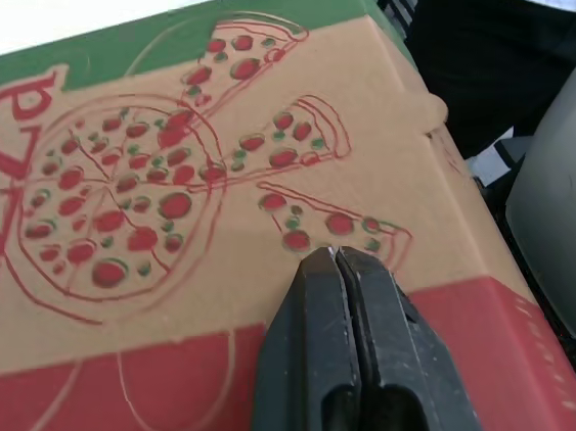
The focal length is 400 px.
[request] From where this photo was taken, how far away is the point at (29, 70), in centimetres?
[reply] 17.0 centimeters
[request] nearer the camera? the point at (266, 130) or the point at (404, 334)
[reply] The point at (404, 334)
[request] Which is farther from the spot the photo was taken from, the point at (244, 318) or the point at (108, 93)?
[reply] The point at (108, 93)
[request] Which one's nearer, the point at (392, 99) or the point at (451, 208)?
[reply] The point at (451, 208)
